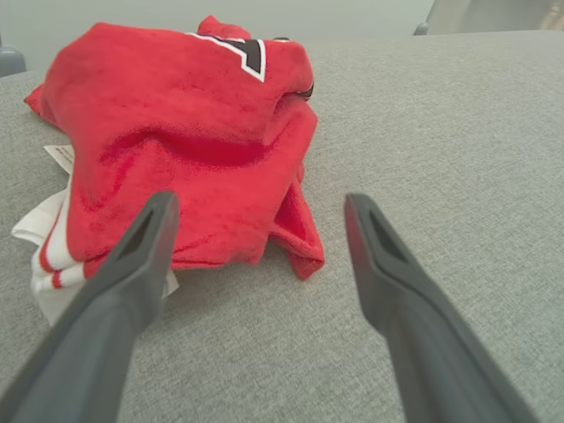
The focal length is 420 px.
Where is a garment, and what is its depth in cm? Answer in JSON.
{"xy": [182, 113], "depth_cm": 14.1}
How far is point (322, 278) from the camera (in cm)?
18.8
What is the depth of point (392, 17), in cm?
89.7
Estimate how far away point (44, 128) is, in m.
0.255
